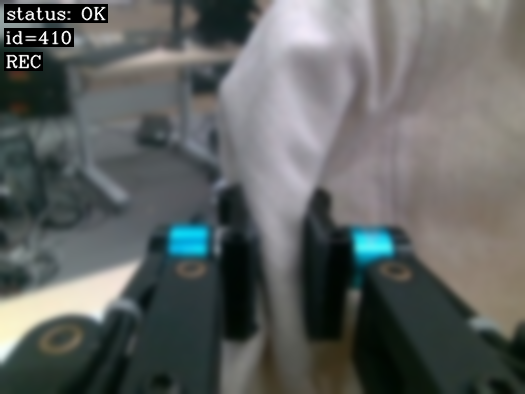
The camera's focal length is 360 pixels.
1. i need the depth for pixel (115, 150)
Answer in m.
2.03 m.
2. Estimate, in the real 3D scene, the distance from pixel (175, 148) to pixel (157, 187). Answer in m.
0.48 m.
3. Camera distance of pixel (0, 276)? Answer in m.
1.16 m.
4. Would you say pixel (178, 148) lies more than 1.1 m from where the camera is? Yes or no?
Yes.
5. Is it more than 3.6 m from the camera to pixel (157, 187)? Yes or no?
No.
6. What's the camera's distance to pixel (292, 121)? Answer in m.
0.10 m.
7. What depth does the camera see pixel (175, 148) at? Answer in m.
2.14 m.
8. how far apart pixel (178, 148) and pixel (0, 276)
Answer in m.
1.20 m.
